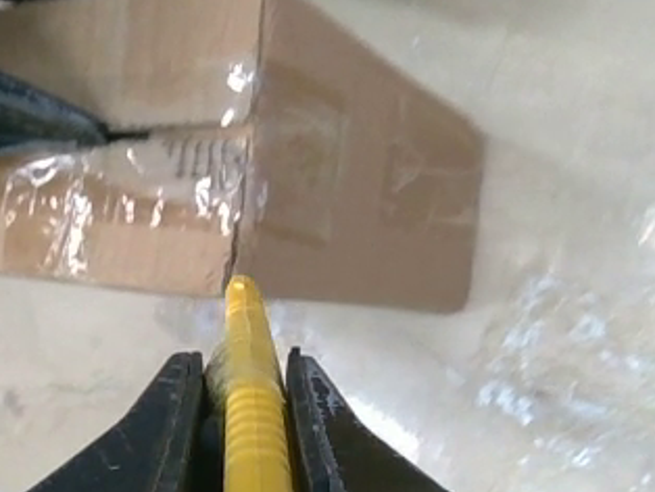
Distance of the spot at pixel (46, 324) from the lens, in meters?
Close to 0.58m.
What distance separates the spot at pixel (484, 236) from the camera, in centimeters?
The spot at pixel (484, 236) sits about 44cm away.
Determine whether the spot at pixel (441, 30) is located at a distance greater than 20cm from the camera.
Yes.
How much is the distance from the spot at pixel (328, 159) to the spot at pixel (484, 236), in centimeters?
17cm or so.
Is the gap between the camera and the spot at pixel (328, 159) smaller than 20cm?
No.
